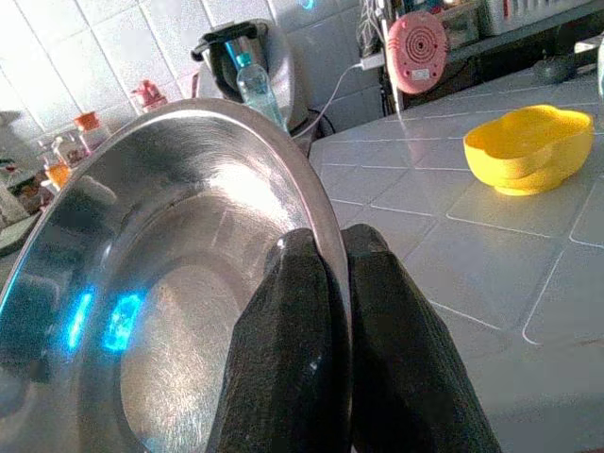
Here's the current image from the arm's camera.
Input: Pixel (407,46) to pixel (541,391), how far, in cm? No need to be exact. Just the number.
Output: 71
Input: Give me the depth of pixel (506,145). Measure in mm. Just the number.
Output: 390
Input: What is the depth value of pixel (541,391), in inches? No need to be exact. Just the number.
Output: 8
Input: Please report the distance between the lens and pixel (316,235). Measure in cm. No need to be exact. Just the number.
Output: 8
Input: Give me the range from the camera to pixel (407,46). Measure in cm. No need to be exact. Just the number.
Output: 75
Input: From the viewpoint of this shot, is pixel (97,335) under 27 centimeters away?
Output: Yes.
